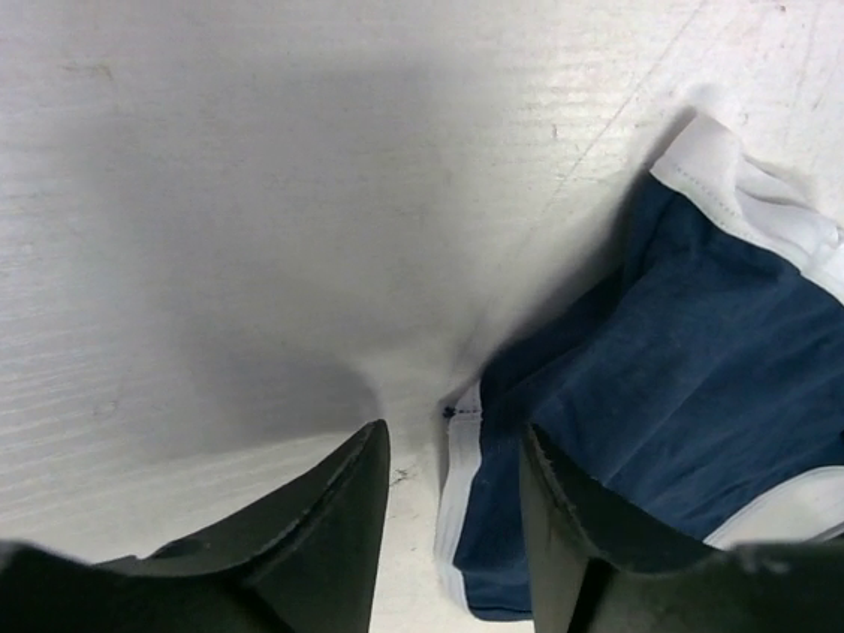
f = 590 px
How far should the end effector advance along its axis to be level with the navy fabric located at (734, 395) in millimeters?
60 millimetres
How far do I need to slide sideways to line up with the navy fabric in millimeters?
Right: 108 millimetres
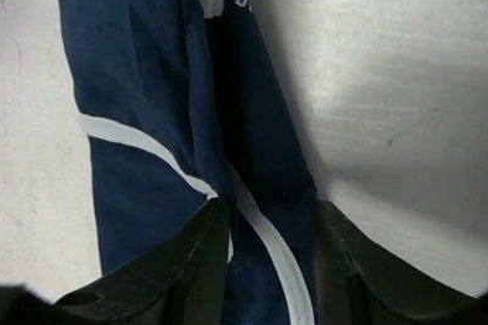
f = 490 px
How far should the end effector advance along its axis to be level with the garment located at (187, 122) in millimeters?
20 millimetres
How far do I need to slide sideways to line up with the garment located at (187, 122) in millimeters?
Left: 23 millimetres
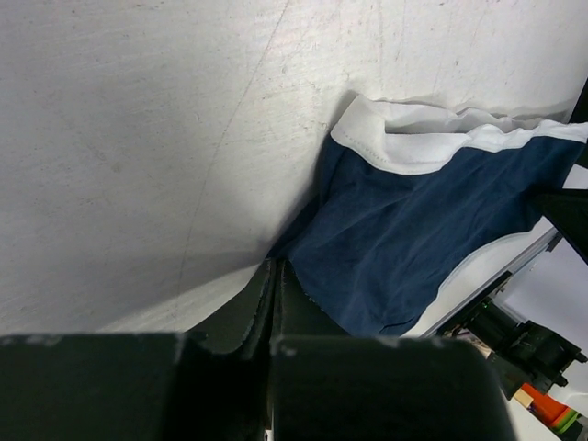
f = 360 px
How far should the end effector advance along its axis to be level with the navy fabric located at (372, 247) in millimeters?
23 millimetres
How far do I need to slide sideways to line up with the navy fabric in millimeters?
Right: 44 millimetres
